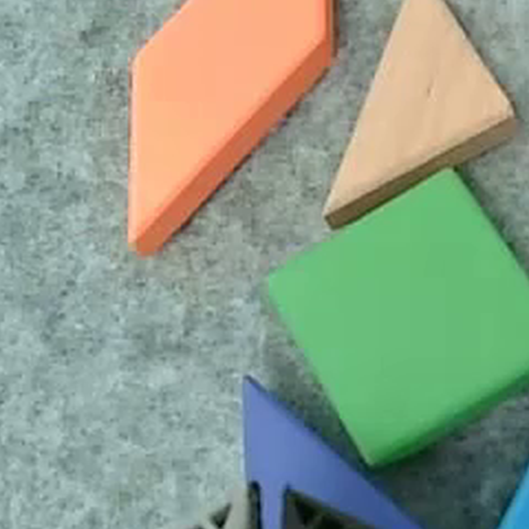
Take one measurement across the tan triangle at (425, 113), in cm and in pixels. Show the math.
Real size ≈ 2.3 cm
Opposite edges: (368, 92), (500, 142)
Size in the image = √((500 - 368)² + (142 - 92)²) = 141 px
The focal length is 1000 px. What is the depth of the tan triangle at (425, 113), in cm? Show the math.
Depth = focal length × real size / size in the image = 1000 × 2.3 / 141 = 16.3 cm
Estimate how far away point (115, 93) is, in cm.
18.0
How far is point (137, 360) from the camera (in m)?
0.165
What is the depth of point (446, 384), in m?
0.146
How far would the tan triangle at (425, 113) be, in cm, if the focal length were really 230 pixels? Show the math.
Depth = focal length × real size / size in the image = 230 × 2.3 / 141 = 3.8 cm
